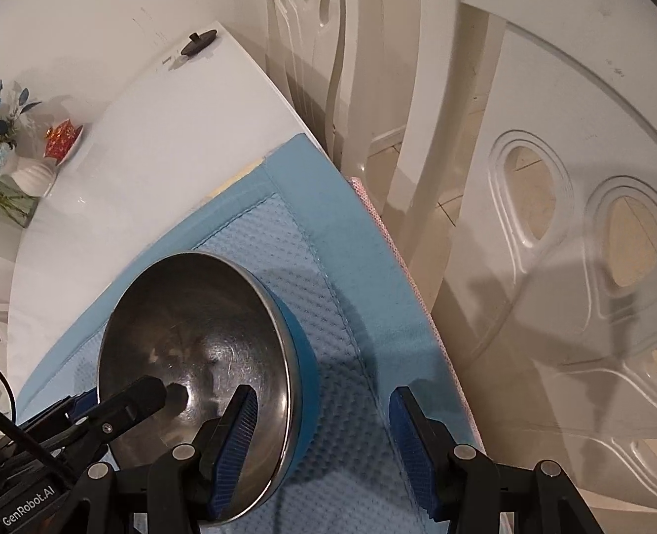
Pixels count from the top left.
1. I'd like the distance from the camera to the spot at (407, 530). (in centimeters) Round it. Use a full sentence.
The camera is separated from the spot at (407, 530) by 11 cm.
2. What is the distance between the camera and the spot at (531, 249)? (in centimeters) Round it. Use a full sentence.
Looking through the camera, the spot at (531, 249) is about 15 cm away.
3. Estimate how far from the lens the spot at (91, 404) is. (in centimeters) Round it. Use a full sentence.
The spot at (91, 404) has a depth from the camera of 13 cm.
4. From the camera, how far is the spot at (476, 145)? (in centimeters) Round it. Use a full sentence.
The picture puts the spot at (476, 145) at a depth of 15 cm.
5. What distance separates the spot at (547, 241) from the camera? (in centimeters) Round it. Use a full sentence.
The spot at (547, 241) lies at roughly 13 cm from the camera.
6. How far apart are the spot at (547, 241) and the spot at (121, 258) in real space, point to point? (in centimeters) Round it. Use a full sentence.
The spot at (547, 241) and the spot at (121, 258) sit about 36 cm from each other.
